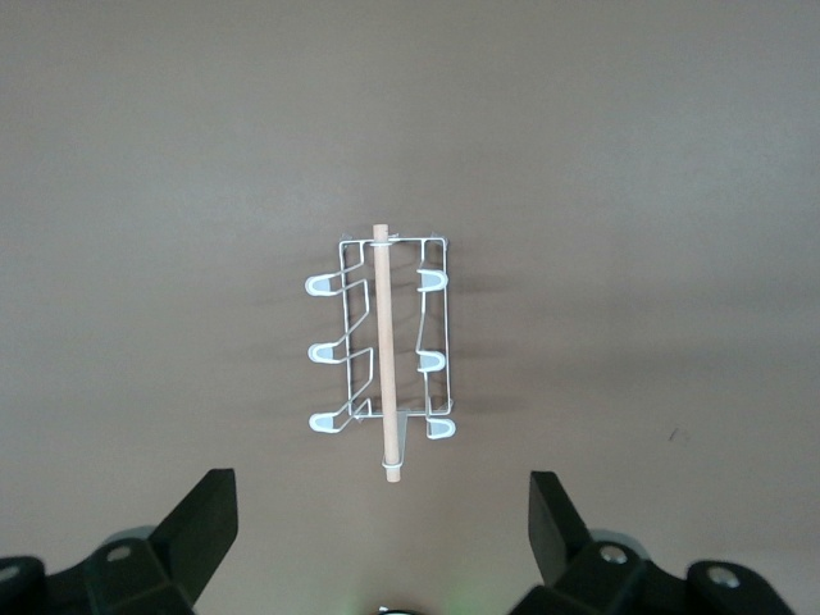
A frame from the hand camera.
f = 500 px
The axial distance from the jaws to the holder at pixel [432, 361] is 318 mm.
To bring the tool in line with the holder at pixel [432, 361], nudge it right.
